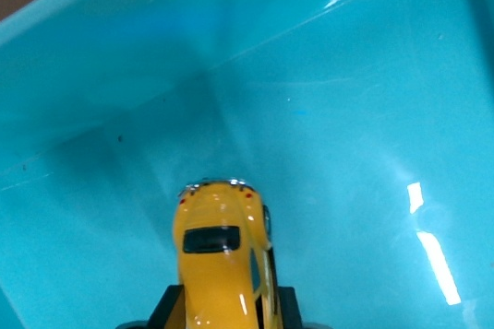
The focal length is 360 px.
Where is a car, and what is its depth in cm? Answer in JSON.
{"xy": [224, 277], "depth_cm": 14.6}
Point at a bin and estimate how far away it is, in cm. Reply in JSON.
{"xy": [402, 93], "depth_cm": 16.4}
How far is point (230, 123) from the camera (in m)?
0.177
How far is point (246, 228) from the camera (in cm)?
15.0
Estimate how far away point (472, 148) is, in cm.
16.5
